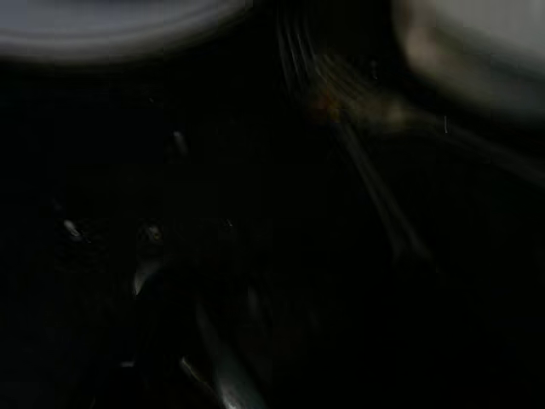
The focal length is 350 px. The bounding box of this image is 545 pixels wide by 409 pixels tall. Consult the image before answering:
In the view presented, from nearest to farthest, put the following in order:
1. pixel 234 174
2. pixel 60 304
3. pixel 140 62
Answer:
1. pixel 60 304
2. pixel 234 174
3. pixel 140 62

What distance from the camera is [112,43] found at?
0.168 m

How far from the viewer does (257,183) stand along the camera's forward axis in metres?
0.136

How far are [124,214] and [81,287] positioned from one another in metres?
0.026

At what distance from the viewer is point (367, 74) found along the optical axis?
18.1 centimetres

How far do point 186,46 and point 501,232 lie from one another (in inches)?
6.78

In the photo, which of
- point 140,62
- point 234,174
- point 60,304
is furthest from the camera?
point 140,62

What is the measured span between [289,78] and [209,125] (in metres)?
0.049

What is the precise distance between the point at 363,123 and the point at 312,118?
24 mm

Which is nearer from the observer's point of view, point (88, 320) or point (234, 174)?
point (88, 320)

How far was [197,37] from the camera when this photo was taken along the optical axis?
0.179 meters

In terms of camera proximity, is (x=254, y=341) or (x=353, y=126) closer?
(x=254, y=341)

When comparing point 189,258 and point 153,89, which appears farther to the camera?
point 153,89

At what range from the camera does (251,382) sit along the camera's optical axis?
0.108 meters

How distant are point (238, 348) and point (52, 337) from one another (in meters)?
0.059

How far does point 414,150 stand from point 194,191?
0.099 metres

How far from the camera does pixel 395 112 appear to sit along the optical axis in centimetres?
16.9

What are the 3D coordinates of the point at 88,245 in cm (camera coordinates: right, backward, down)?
(-6.1, -11.3, 1.4)

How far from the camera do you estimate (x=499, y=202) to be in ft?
0.493

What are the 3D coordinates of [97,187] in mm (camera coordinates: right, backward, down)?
(-64, -123, -6)

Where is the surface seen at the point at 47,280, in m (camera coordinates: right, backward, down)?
(-0.073, -0.109, 0.024)

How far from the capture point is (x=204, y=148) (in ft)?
0.498

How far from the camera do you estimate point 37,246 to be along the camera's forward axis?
0.114m
